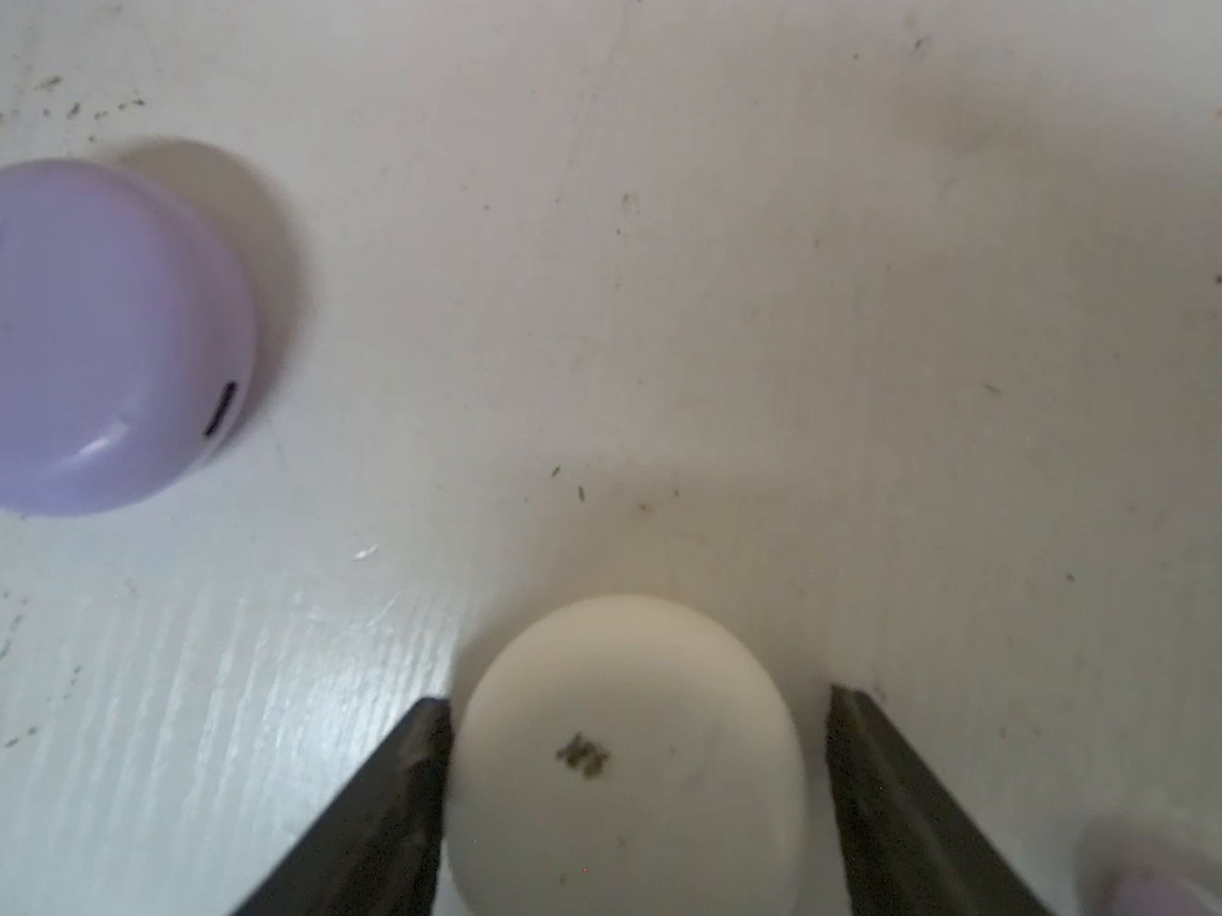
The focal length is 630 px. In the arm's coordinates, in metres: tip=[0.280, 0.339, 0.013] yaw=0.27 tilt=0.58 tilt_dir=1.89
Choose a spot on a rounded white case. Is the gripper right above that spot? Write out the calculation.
Rounded white case: at (625, 780)
Where the gripper would land: (636, 735)
Gap right in the image ≈ -0.001 m
Gap up in the image ≈ 0.001 m
Image right, in the arm's axes = (cos(yaw), sin(yaw)) = (cos(0.27), sin(0.27)) = (0.964, 0.267)
Image up, in the arm's axes = (-sin(yaw), cos(yaw)) = (-0.267, 0.964)
Move = gap right × image right + gap up × image up = -0.001 × (0.964, 0.267) + 0.001 × (-0.267, 0.964) = (-0.001, 0.001) m
Goal = tip + move = (0.280, 0.339) + (-0.001, 0.001) = (0.279, 0.340) m
Length of the move = √((-0.001)² + 0.001²) = 0.001 m
Lined up (within 0.02 m)? 0.001 < 0.02, so yes
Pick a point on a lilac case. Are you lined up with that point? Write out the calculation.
Lilac case: at (63, 333)
Where the gripper would land: (636, 735)
Gap right in the image ≈ -0.079 m
Gap up in the image ≈ 0.055 m
Image right, in the arm's axes = (cos(yaw), sin(yaw)) = (cos(0.27), sin(0.27)) = (0.964, 0.267)
Image up, in the arm's axes = (-sin(yaw), cos(yaw)) = (-0.267, 0.964)
Move = gap right × image right + gap up × image up = -0.079 × (0.964, 0.267) + 0.055 × (-0.267, 0.964) = (-0.091, 0.032) m
Goal = tip + move = (0.280, 0.339) + (-0.091, 0.032) = (0.189, 0.371) m
Length of the move = √((-0.091)² + 0.032²) = 0.096 m
Lined up (within 0.02 m)? 0.096 ≥ 0.02, so no
